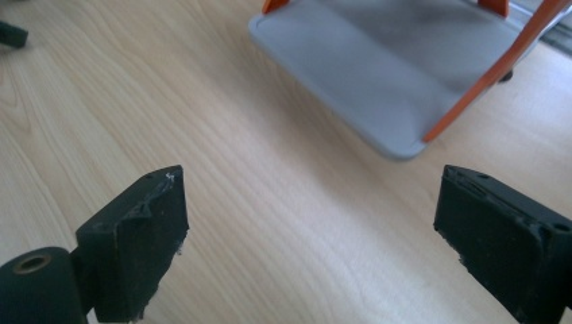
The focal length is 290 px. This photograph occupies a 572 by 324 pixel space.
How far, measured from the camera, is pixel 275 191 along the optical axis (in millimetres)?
256

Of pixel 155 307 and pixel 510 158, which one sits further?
pixel 510 158

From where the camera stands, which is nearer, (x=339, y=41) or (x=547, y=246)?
(x=547, y=246)

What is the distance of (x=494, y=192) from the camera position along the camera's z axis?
74 millimetres

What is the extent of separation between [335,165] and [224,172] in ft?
0.329

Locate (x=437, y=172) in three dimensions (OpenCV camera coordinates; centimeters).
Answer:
(13.9, 1.0, 26.6)

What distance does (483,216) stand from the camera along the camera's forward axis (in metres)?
0.073

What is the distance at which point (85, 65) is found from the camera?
1.057ft

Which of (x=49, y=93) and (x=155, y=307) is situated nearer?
(x=155, y=307)

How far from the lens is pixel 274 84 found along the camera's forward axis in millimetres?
312

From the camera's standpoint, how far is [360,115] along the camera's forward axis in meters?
0.290

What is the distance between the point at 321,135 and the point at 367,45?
0.434 ft

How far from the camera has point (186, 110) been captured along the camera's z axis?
0.968 ft

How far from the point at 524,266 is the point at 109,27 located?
0.430 metres

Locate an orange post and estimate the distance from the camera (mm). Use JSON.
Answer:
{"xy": [487, 74], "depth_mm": 227}

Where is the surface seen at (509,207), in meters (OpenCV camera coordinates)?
(0.053, 0.011, 0.069)

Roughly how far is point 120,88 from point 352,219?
0.882 feet

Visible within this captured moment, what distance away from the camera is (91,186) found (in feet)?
0.838
